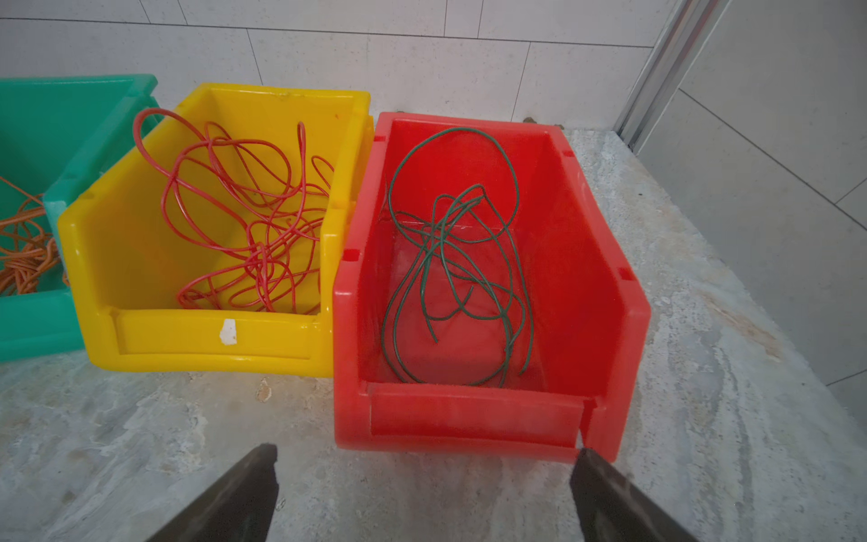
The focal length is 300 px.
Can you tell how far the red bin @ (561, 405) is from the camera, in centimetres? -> 13.0 cm
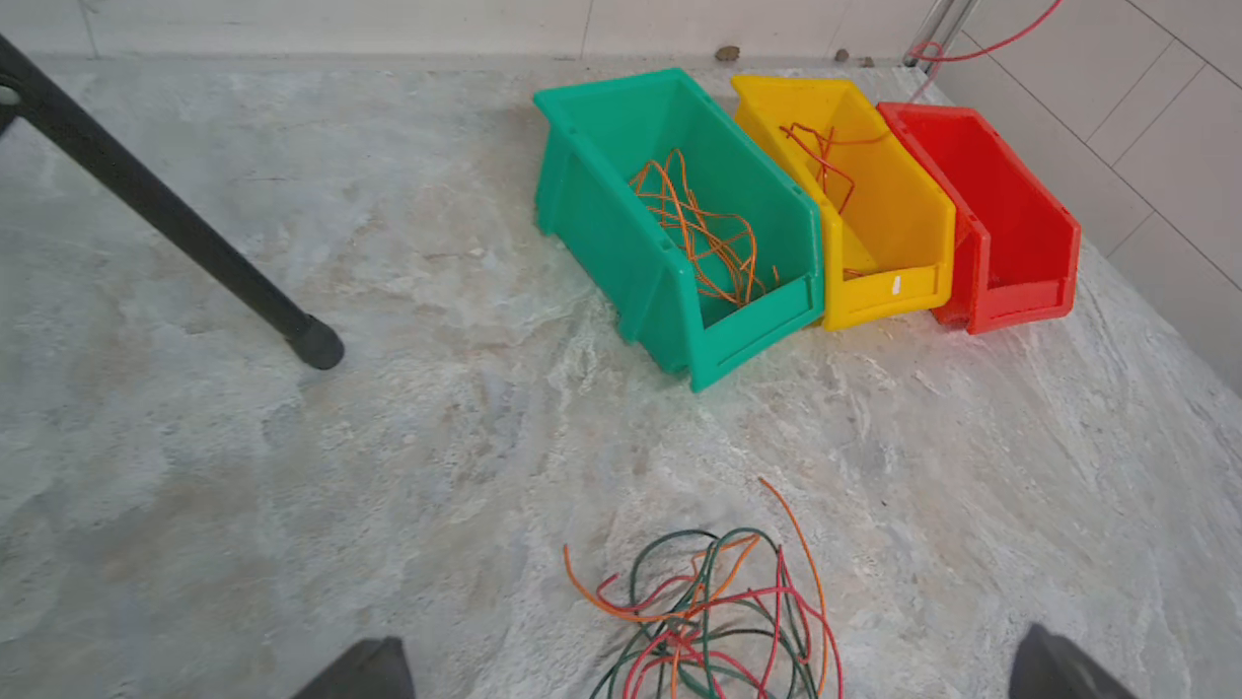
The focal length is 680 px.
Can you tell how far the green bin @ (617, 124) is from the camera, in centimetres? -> 44.3 cm
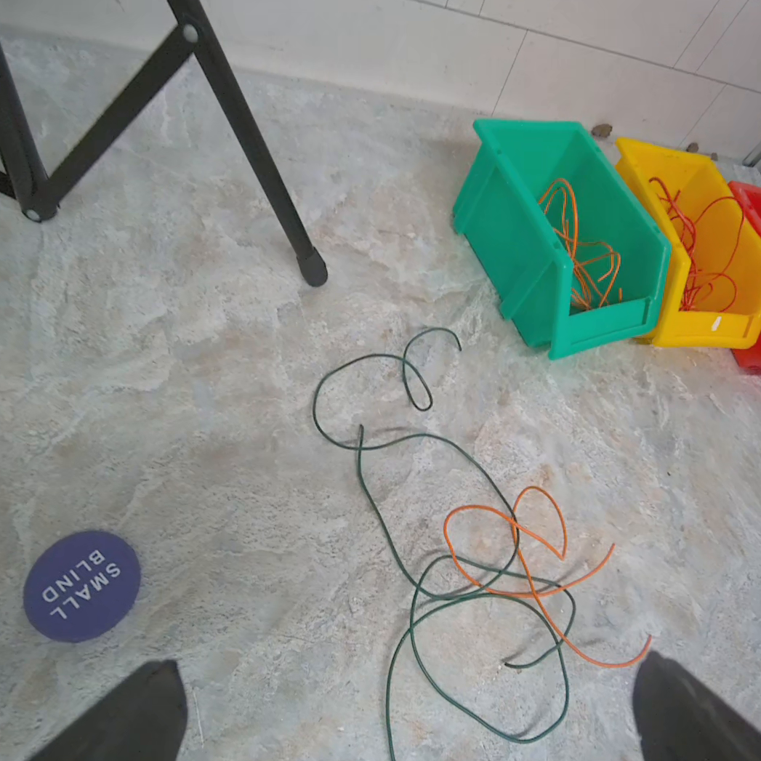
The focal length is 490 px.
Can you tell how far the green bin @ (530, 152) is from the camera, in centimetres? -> 42.1 cm
